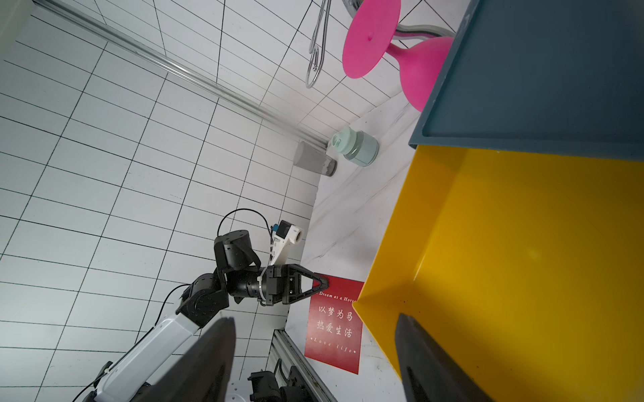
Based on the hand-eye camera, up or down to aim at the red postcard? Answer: Down.
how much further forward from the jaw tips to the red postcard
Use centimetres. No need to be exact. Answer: About 20 cm.
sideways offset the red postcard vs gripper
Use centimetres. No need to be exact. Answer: Right by 3 cm.
